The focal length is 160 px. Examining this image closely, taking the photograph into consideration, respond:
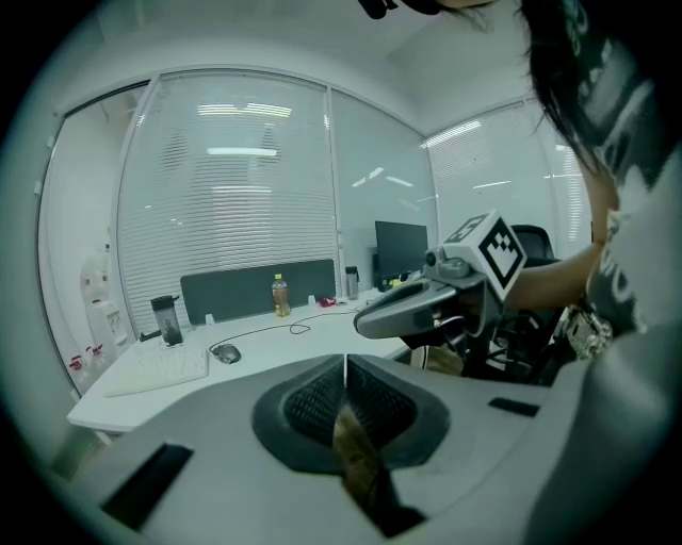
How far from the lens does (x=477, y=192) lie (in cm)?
118.6

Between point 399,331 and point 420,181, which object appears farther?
point 420,181

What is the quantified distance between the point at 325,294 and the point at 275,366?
584 millimetres

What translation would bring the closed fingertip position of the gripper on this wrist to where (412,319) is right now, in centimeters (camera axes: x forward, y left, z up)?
(3.3, -5.8, 0.8)

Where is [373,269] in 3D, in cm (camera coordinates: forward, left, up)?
(117.0, -22.3, 2.3)

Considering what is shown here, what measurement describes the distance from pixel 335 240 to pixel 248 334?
70.8 centimetres

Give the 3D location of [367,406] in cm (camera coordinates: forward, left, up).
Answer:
(8.1, -1.4, -8.1)

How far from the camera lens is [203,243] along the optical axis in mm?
630

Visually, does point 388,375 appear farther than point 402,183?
No

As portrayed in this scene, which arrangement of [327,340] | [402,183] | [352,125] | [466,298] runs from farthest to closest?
[402,183]
[352,125]
[327,340]
[466,298]

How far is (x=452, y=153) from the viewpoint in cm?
128.2

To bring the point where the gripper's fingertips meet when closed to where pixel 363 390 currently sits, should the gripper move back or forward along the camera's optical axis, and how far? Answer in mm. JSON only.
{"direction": "back", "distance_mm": 25}

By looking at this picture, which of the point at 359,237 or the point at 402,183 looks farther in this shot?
the point at 402,183

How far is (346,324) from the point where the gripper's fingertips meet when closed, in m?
0.566

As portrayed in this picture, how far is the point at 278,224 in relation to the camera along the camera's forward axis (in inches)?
32.11

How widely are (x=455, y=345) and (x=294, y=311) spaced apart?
786mm

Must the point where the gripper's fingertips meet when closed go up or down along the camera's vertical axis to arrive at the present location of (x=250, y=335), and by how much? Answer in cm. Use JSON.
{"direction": "down", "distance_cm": 19.9}

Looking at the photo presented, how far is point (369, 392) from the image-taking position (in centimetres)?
8.0

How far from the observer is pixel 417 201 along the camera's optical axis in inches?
55.70

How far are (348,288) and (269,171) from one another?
32.29 inches

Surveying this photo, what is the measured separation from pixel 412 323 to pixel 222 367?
529 mm

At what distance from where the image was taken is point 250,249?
75.4 cm

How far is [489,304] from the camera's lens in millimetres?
114

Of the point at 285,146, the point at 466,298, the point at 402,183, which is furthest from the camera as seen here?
the point at 402,183

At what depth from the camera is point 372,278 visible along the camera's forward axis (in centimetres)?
117.0

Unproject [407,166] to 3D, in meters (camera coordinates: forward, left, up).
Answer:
(1.329, -0.623, 1.037)

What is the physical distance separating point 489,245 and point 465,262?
30 millimetres
